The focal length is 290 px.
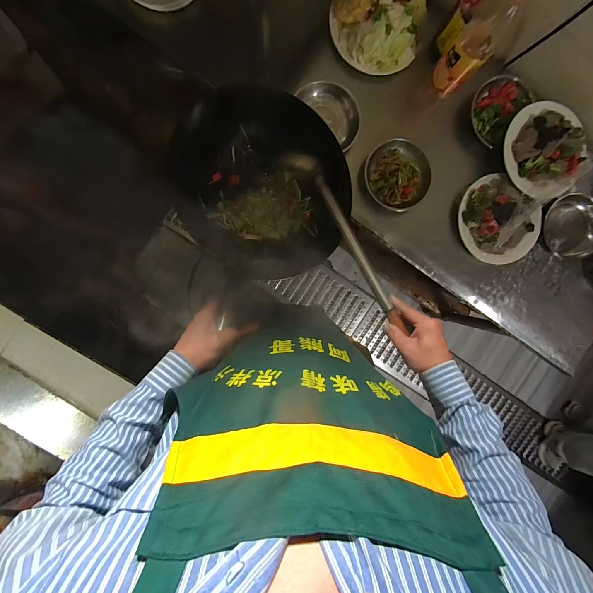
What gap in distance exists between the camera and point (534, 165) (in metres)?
0.747

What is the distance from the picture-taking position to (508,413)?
5.798ft

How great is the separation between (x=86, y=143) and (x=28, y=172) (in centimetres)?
32.5

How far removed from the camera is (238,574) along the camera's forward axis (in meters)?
0.173

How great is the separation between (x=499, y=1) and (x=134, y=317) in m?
1.925

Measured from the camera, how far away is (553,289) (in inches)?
33.23

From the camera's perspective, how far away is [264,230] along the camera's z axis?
0.681m

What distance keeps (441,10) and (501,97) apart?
26.6 cm

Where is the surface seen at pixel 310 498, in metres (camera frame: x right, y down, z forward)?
(0.010, 0.148, 0.213)

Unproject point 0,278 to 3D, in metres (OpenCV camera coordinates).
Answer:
(-1.425, -0.089, 1.400)

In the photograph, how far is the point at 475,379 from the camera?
1706 millimetres

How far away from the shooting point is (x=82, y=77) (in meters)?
1.484

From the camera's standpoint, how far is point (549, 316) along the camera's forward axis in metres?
0.849

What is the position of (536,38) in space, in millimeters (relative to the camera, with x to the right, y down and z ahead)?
(577, -618, 697)

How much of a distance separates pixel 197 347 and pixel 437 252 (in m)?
0.729

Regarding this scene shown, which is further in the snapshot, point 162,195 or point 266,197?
point 162,195

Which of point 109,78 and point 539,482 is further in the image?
point 539,482

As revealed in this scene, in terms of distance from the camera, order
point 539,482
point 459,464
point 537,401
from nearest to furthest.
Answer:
point 459,464
point 537,401
point 539,482

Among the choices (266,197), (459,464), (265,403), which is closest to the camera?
(265,403)

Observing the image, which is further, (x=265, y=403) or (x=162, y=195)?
(x=162, y=195)

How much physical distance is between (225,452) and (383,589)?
0.471ft

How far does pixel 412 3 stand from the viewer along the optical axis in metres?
0.682

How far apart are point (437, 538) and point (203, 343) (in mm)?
359
